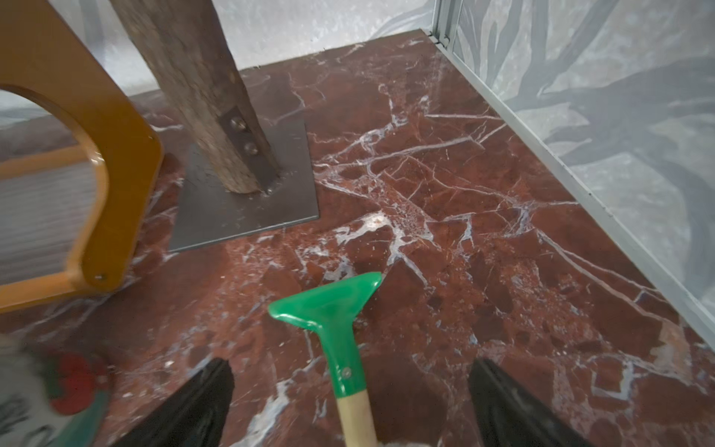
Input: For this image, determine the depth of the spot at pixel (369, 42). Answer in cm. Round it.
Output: 42 cm
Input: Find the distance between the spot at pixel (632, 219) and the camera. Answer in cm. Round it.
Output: 24 cm
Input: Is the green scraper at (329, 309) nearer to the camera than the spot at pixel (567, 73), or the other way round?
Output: the green scraper at (329, 309)
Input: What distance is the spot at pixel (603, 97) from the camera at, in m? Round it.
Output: 0.25 m
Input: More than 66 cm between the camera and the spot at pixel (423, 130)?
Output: no
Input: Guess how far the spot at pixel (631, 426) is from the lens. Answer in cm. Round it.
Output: 14 cm
